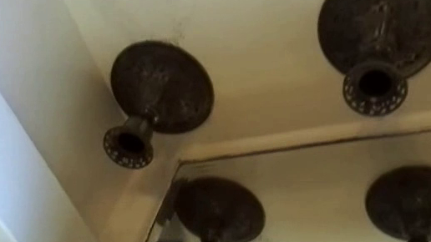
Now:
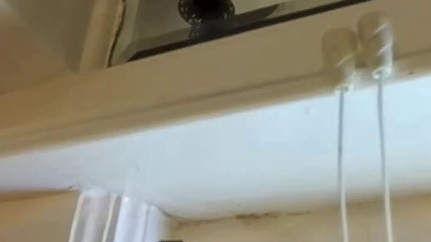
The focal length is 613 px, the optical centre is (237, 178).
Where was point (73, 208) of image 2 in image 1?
out of view
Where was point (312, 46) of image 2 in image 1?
out of view
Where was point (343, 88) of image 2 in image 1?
out of view
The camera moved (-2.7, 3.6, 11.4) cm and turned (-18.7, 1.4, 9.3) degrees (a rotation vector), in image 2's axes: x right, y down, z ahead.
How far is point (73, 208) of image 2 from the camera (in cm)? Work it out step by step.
In image 1: out of view, so can't triangulate
Depth by eye ≈ 28.1 cm
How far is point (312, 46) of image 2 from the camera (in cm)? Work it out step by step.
In image 1: out of view, so can't triangulate
Depth by eye ≈ 24.7 cm
